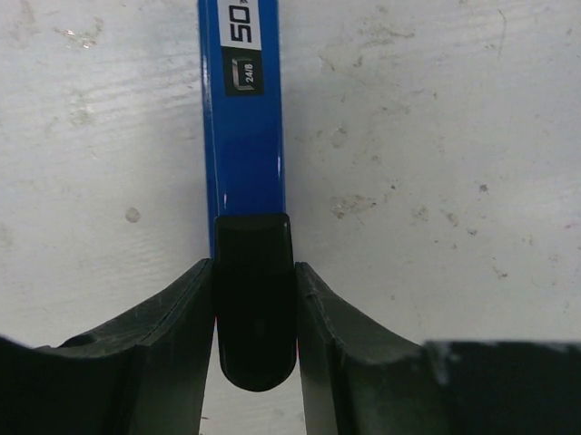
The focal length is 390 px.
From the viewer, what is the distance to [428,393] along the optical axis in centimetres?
3.4

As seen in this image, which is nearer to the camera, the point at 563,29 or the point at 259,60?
the point at 259,60

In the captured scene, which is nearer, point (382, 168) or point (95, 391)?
point (95, 391)

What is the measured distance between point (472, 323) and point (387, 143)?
11.0cm

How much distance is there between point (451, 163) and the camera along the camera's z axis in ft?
0.62

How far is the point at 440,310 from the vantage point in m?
0.21

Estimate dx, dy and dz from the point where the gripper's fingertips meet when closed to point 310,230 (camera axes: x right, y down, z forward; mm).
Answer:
(23, -12, 40)

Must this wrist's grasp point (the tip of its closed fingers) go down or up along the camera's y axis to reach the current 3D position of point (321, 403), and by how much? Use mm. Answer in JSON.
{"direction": "down", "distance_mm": 17}

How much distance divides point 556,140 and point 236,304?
0.560ft

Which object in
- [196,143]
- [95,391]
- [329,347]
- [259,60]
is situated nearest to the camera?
[95,391]

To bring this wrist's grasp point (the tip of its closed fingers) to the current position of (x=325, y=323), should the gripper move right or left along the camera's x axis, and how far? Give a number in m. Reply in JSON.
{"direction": "right", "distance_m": 0.021}

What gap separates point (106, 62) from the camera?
0.517ft

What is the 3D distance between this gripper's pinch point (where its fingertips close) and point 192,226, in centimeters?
4.7

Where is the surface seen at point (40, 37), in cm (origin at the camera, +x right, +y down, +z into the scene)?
(-10.0, -7.2, 15.2)

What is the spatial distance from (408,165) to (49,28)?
6.44 inches

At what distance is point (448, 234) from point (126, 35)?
0.17 m

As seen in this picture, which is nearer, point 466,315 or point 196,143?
point 196,143

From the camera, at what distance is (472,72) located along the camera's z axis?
18.0cm

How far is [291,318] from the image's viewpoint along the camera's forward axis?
13.8 cm

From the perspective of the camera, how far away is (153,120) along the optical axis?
166 mm

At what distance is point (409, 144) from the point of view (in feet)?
0.60

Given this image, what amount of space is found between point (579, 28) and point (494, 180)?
0.07 meters

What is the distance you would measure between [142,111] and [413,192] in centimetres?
12.9

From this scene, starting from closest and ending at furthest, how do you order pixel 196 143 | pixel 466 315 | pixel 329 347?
pixel 329 347 → pixel 196 143 → pixel 466 315

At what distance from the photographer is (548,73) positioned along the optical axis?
0.606 ft

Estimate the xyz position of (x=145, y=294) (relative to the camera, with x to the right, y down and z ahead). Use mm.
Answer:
(-70, 38, 186)

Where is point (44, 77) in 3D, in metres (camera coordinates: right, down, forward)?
(-0.101, -0.058, 0.156)
